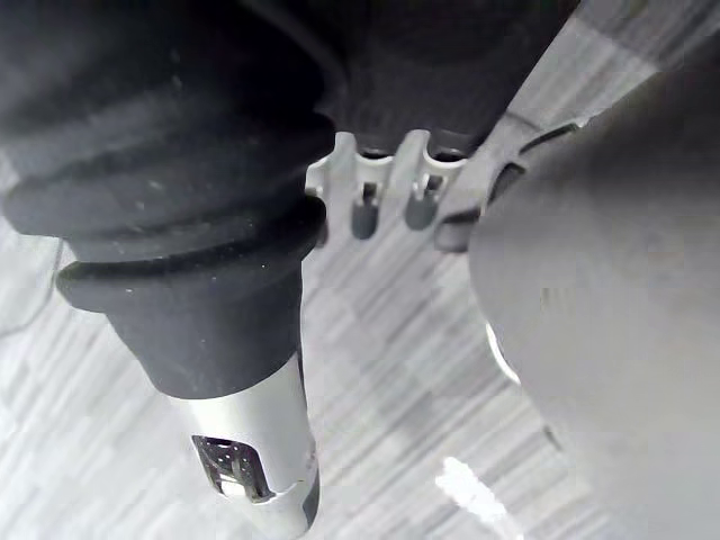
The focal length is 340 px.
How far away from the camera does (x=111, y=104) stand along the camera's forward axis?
2.77 inches

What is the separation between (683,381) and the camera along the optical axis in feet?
0.353

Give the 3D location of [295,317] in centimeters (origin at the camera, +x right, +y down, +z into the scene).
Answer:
(-1.2, 0.7, 7.3)

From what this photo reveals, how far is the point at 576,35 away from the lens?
50.8 centimetres

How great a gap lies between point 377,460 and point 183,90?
676mm

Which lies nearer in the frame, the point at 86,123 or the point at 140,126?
the point at 140,126

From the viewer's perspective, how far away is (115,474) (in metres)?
0.810

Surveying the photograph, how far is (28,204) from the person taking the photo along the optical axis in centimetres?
6.4

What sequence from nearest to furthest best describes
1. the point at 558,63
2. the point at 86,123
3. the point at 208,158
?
the point at 208,158 → the point at 86,123 → the point at 558,63

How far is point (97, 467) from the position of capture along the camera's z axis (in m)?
0.826

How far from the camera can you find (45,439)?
0.876 meters

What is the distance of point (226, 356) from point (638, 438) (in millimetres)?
156

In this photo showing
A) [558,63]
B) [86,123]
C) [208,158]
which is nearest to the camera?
[208,158]

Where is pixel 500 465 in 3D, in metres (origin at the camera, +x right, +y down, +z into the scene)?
(0.251, 0.306, 0.571)

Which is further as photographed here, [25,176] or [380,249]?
[380,249]

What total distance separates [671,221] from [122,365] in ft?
3.119

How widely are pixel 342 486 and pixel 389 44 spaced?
723 mm

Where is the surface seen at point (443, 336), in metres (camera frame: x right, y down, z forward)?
(0.159, 0.091, 0.582)

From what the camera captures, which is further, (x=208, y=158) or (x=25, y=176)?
(x=25, y=176)

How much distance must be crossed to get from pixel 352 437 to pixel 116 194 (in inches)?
25.83

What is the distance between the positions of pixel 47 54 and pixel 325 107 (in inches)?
2.37

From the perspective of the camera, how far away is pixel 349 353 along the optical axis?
2.059 ft

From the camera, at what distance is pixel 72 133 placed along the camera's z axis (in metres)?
0.078
